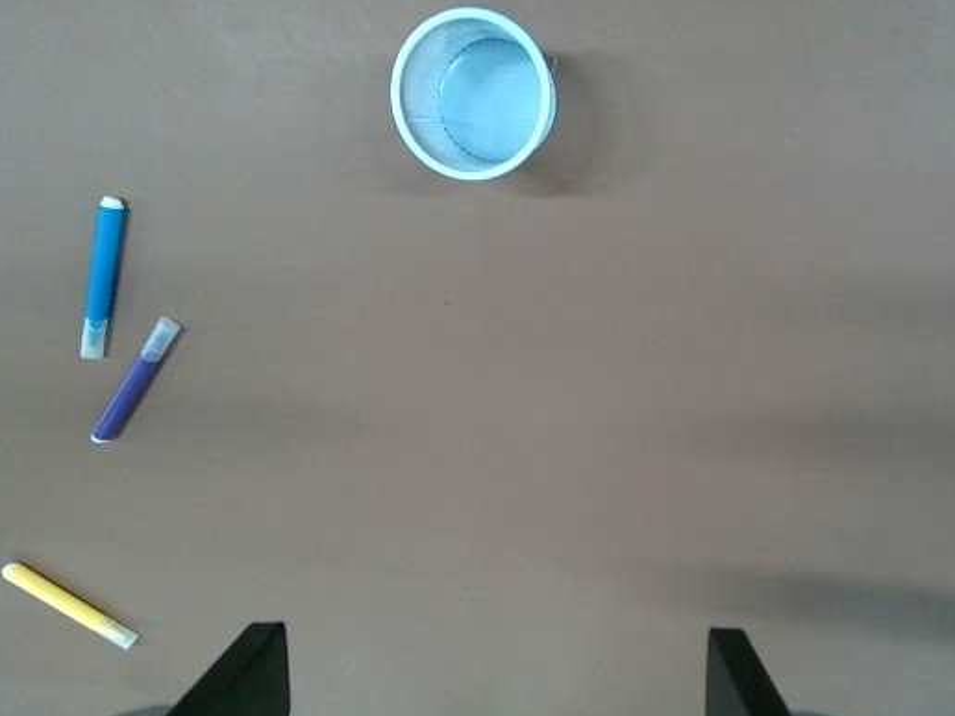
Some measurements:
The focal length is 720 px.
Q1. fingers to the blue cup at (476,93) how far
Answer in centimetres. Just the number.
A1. 41

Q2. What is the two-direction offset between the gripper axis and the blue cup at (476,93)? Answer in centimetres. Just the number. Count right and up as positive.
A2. -4, 22

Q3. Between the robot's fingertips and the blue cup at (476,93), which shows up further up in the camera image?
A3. the blue cup at (476,93)

